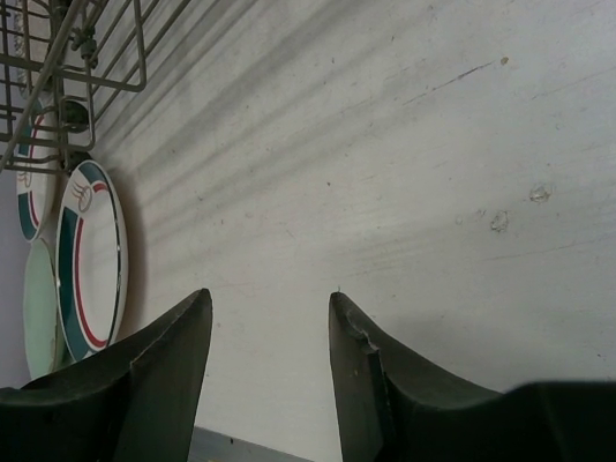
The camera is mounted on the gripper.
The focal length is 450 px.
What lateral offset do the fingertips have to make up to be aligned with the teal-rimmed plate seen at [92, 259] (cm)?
left 20.0 centimetres

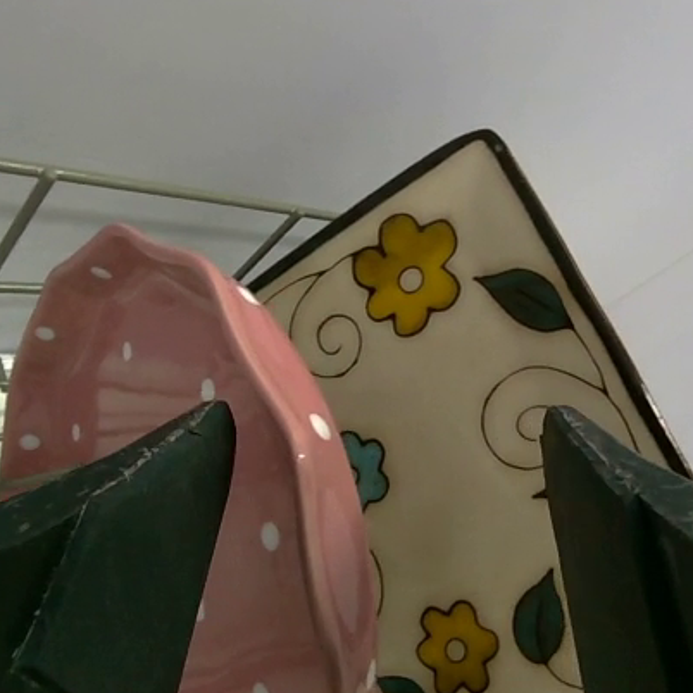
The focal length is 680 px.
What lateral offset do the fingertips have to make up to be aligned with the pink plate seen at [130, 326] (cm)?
left 7.6 centimetres

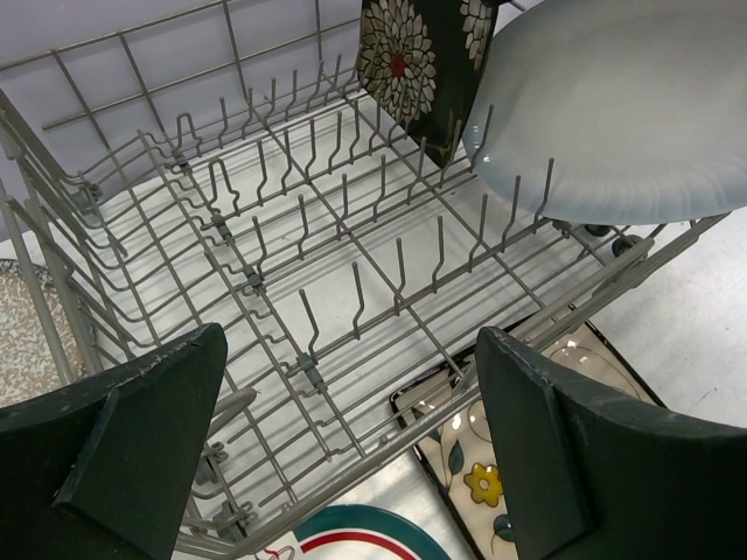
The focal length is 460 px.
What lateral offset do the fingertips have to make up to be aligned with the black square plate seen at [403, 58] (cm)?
right 4.4 centimetres

